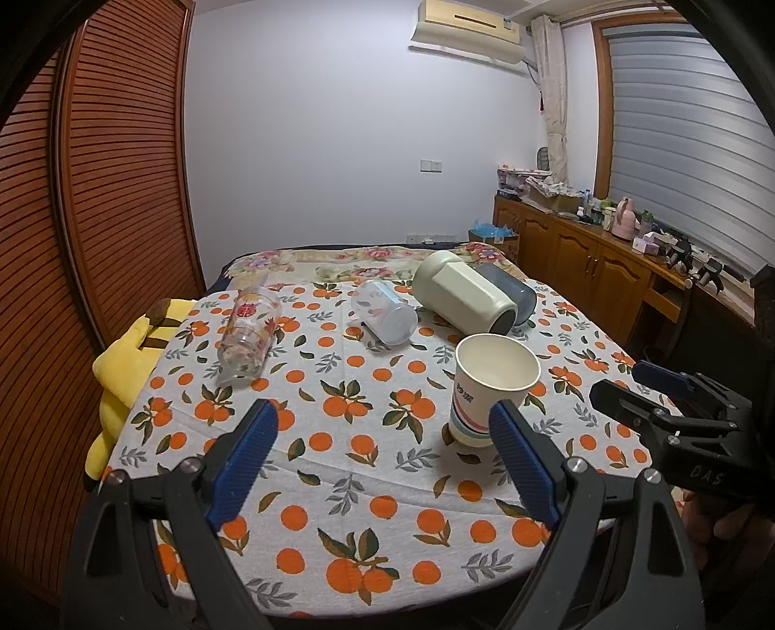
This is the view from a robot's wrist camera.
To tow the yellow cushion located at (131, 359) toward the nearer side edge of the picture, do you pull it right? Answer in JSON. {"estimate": "no"}
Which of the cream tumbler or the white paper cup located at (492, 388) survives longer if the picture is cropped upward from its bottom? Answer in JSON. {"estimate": "the cream tumbler"}
